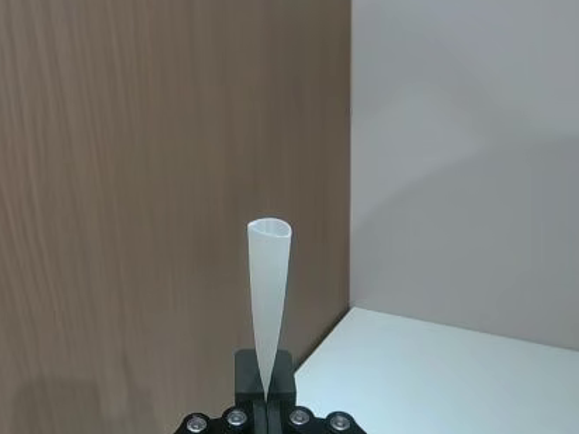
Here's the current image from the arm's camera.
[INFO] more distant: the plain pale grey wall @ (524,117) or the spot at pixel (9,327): plain pale grey wall @ (524,117)
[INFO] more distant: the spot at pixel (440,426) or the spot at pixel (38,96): spot at pixel (440,426)
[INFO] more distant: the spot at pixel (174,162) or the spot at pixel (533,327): spot at pixel (533,327)
